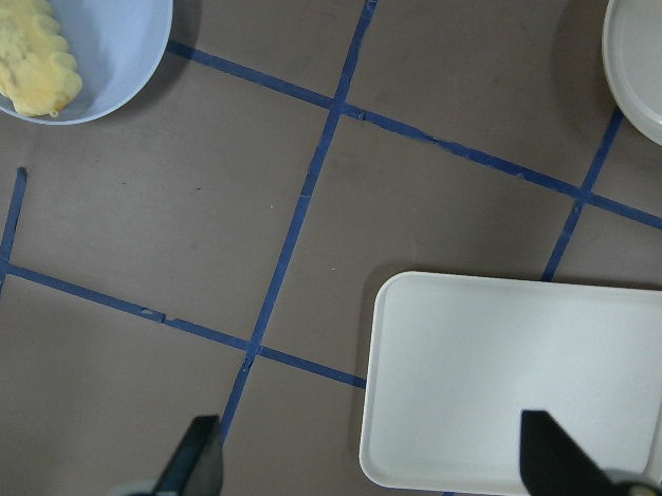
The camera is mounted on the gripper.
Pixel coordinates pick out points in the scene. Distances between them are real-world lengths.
Prompt: From the spot at pixel (287, 240), how far is the spot at pixel (590, 76)?
Response: ~30.1 centimetres.

Prompt: What's the length of the vector from the spot at pixel (49, 288) to the spot at pixel (500, 12)?
Response: ~47.2 centimetres.

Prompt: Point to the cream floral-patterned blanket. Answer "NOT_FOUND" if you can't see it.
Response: NOT_FOUND

Prompt: Locate the cream-white rectangular tray with one point. Answer "NOT_FOUND" if you can't see it.
Response: (518, 384)

